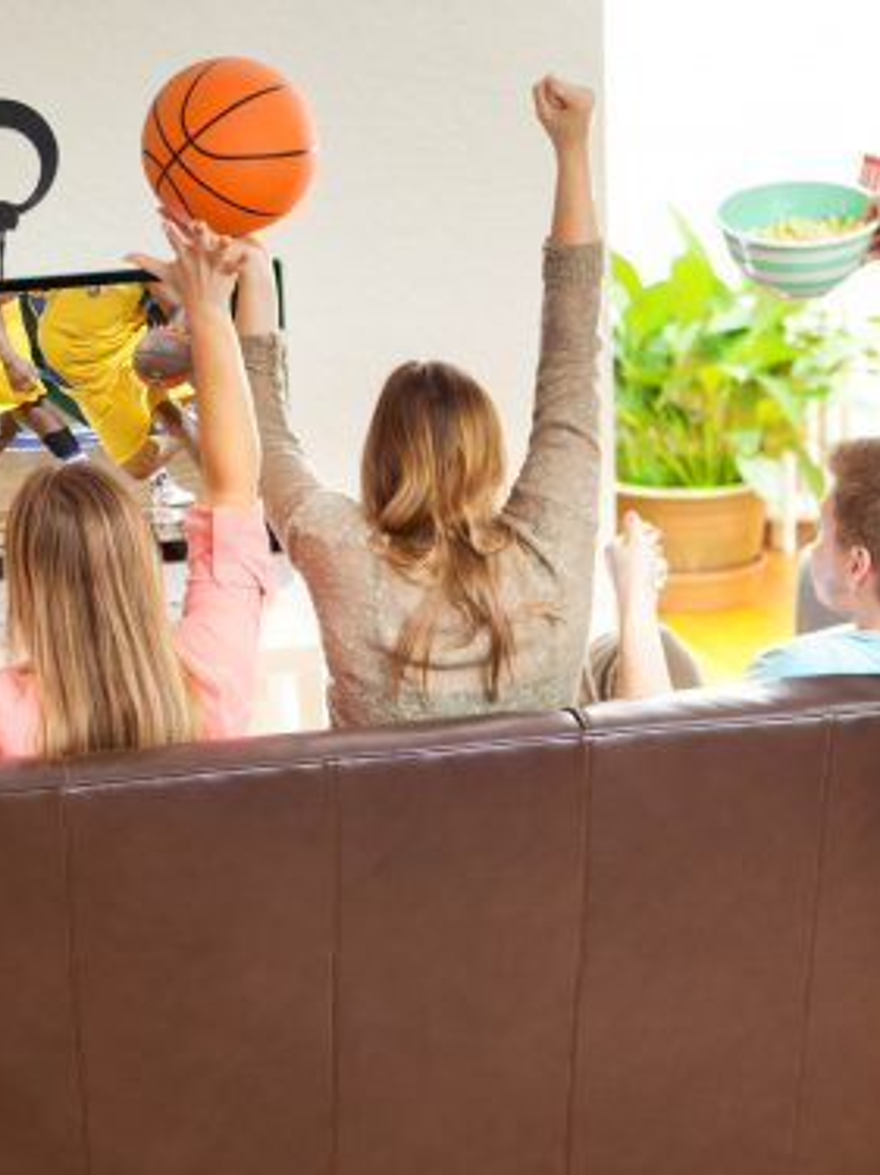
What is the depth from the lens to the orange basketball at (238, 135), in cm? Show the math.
Opposite edges: (227, 56), (228, 236)
Physical span across the view ≈ 26.8 cm
Apparent span = √((228 − 227)² + (236 − 56)²) = 180 px
Focal length ≈ 2260 px
Distance from the camera = focal length × physical span ÷ apparent span = 2260 × 26.8 ÷ 180 = 336.5 cm
